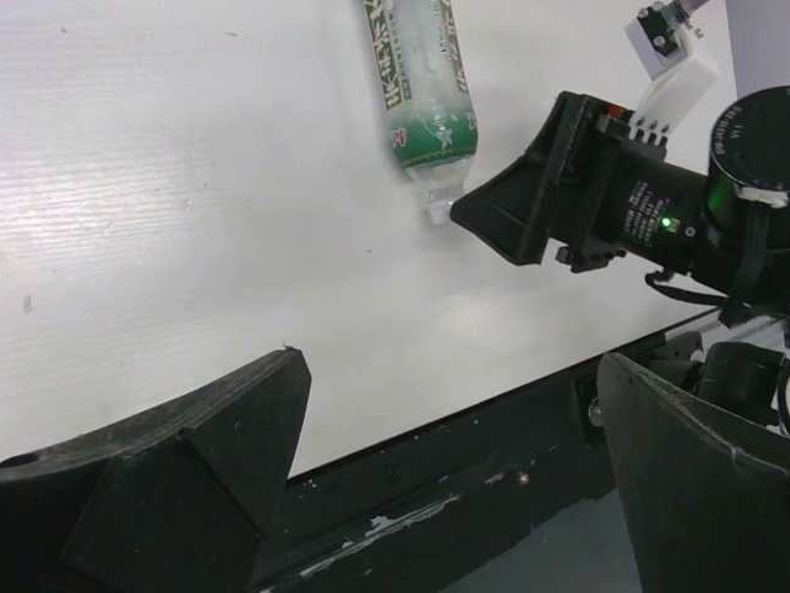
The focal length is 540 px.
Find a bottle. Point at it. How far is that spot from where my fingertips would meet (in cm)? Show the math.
Where the fingertips would meet: pixel (450, 362), depth ≈ 14.9 cm
Bottle: pixel (432, 122), depth ≈ 38.2 cm
Ahead = object depth - fingertip depth = 38.2 - 14.9 = 23.3 cm
Right of the fingertips ≈ -2.0 cm
Down from the fingertips ≈ -14.5 cm
Straight-line distance = √(ahead² + right² + down²) = √(23.3² + (-2.0)² + (-14.5)²) = 27.5 cm
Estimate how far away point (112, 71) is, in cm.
31.7
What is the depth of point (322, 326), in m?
0.388
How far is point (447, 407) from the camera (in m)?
0.447
